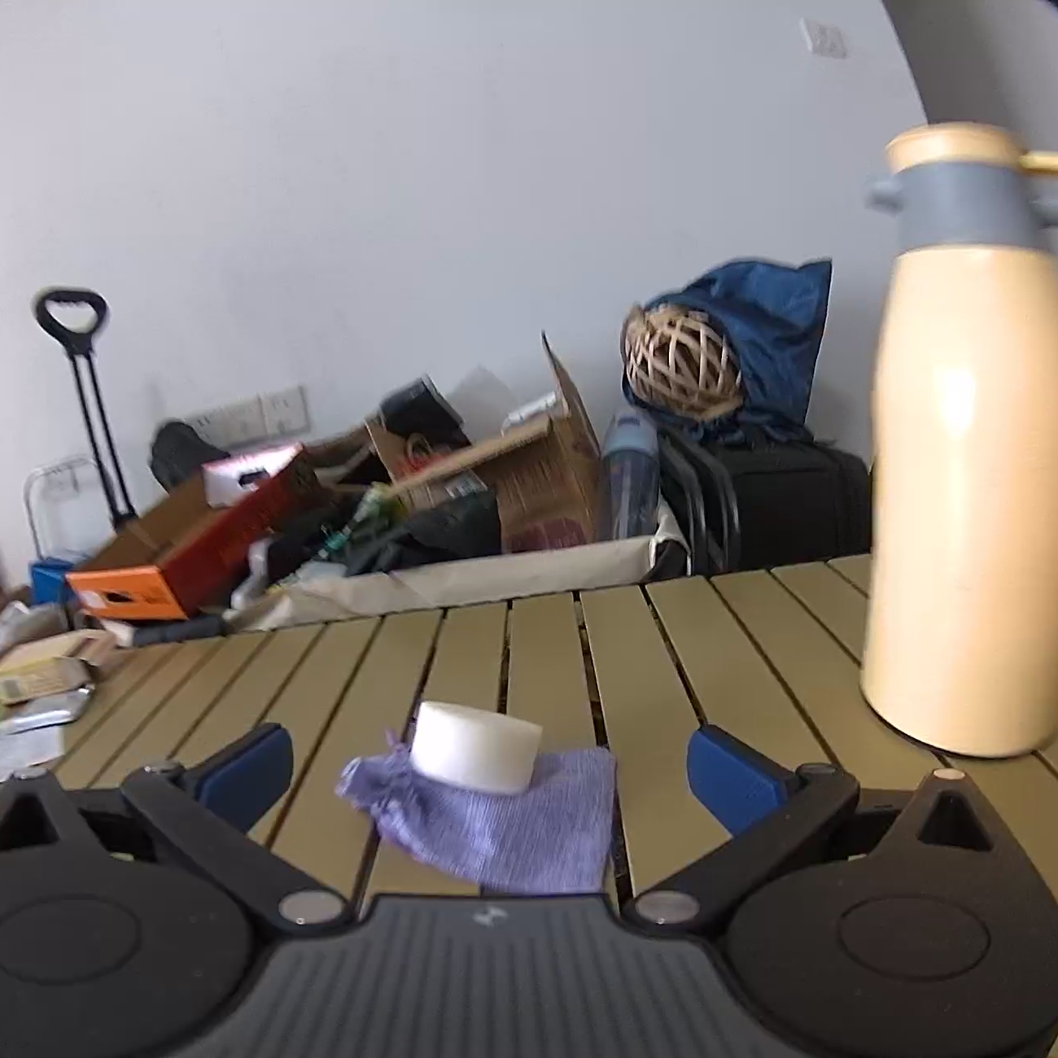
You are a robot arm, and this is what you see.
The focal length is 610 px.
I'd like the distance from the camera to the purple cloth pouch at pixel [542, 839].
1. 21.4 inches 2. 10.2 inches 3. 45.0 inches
2.
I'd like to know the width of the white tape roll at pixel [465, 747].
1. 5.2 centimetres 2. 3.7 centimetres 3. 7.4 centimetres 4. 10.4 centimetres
2.
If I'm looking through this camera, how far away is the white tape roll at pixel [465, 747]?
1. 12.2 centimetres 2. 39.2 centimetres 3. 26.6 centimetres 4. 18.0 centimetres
3.
